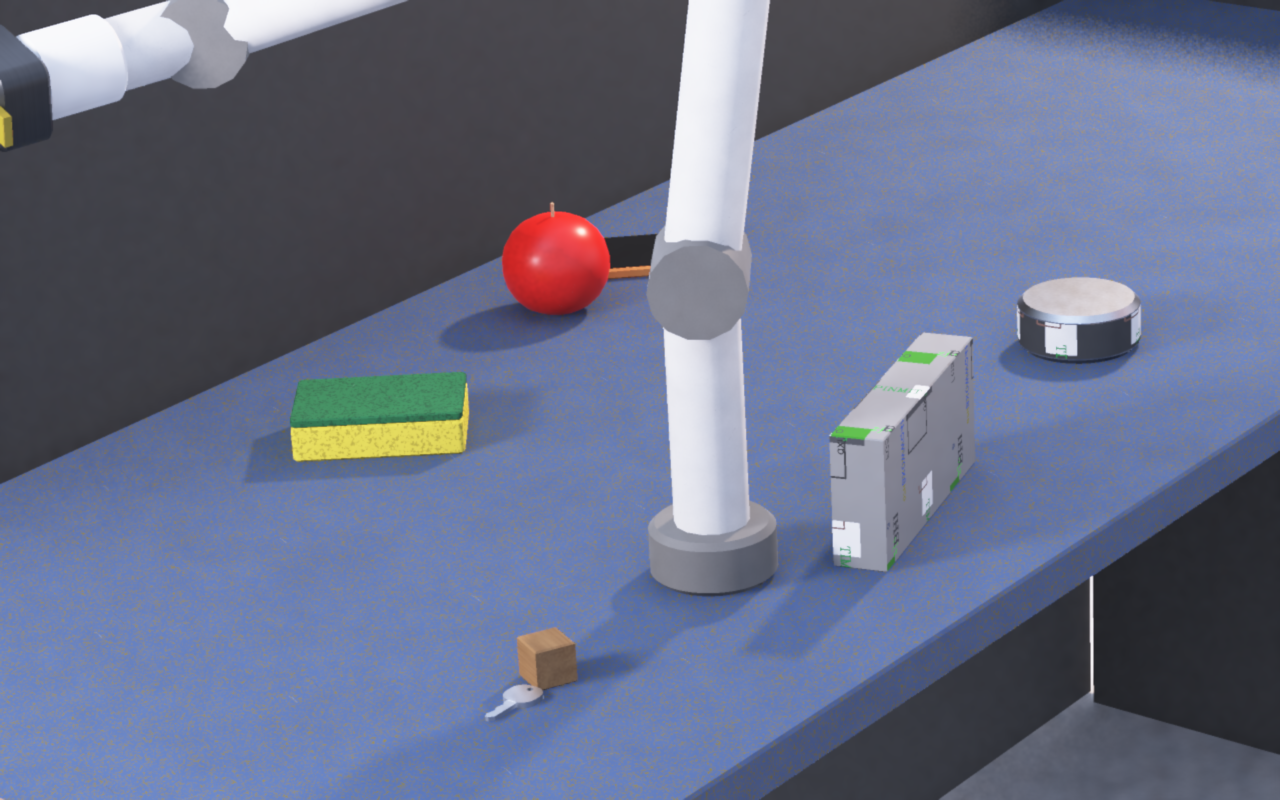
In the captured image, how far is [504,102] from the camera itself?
9.192 feet

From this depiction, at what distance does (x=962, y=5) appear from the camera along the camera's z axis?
3279mm

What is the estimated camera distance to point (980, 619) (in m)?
2.173

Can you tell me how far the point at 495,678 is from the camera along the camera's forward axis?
2116 millimetres

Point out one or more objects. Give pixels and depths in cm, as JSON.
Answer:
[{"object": "can", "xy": [1079, 320], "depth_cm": 250.9}, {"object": "box", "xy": [902, 451], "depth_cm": 222.7}]

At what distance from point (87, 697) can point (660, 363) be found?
1.936 feet

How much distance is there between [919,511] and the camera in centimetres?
227.1

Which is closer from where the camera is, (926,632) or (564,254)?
(926,632)

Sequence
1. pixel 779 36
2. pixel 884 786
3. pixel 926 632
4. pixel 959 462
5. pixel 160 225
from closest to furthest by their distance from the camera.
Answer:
pixel 926 632
pixel 959 462
pixel 160 225
pixel 779 36
pixel 884 786

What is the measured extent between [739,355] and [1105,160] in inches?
32.70

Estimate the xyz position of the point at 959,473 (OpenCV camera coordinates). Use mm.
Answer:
(204, 47, 2343)

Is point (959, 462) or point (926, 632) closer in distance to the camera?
point (926, 632)

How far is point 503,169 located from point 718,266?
28.00 inches

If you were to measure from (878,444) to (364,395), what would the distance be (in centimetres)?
42.1

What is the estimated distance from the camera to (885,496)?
2205 mm

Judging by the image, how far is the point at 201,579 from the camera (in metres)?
2.267

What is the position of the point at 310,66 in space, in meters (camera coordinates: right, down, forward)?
(-0.236, -0.238, 2.623)

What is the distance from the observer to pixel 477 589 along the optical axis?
223.2 centimetres
